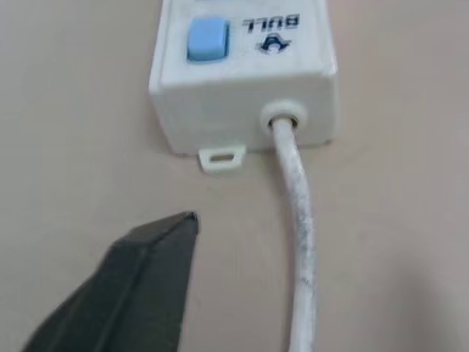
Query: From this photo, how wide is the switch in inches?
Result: 0.5 in
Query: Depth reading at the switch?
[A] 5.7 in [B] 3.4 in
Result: A
